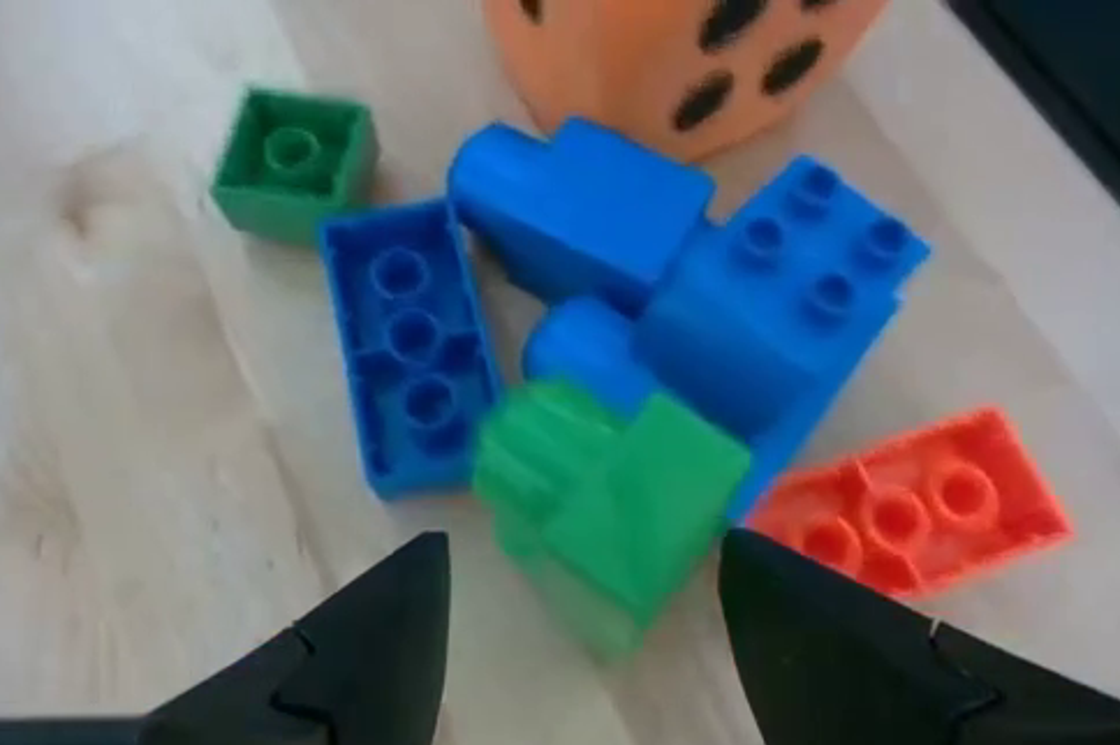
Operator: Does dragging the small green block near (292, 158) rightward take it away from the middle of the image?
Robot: no
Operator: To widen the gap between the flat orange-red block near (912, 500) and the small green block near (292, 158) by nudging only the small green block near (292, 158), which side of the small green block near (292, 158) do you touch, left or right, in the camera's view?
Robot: right
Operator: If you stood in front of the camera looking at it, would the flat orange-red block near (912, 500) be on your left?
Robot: yes
